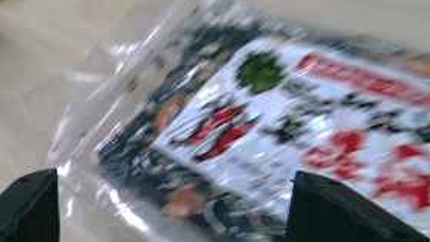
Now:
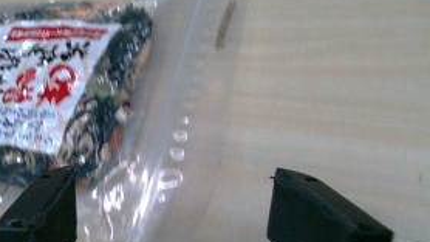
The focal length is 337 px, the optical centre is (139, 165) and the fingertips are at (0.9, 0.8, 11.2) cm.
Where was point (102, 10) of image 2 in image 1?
out of view
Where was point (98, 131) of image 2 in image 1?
out of view
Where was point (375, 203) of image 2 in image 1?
out of view
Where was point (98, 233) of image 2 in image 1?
out of view
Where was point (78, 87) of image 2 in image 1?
out of view
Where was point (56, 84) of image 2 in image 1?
[409, 175]
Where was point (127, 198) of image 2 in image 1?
out of view
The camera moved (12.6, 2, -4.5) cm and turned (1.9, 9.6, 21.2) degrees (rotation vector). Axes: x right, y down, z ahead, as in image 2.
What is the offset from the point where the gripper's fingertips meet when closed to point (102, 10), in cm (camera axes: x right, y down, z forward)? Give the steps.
In image 1: out of view, so can't triangulate
Estimated depth ≈ 22.6 cm
Right of the camera = (x − centre x) × depth ÷ focal length = (102 − 139) × 22.6 ÷ 337 = -2.5 cm
Down from the camera = (y − centre y) × depth ÷ focal length = (10 − 165) × 22.6 ÷ 337 = -10.4 cm
From the fingertips = (right, down, depth) − fingertips = (-2.5, -10.4, 22.6) − (0.9, 0.8, 11.2) = (-3.4, -11.2, 11.4) cm
Between the fingers? no
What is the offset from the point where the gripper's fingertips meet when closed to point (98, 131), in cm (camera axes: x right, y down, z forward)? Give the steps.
In image 1: out of view, so can't triangulate
Estimated depth ≈ 17.4 cm
Right of the camera = (x − centre x) × depth ÷ focal length = (98 − 139) × 17.4 ÷ 337 = -2.1 cm
Down from the camera = (y − centre y) × depth ÷ focal length = (131 − 165) × 17.4 ÷ 337 = -1.8 cm
From the fingertips = (right, down, depth) − fingertips = (-2.1, -1.8, 17.4) − (0.9, 0.8, 11.2) = (-3.0, -2.6, 6.2) cm
Between the fingers? no
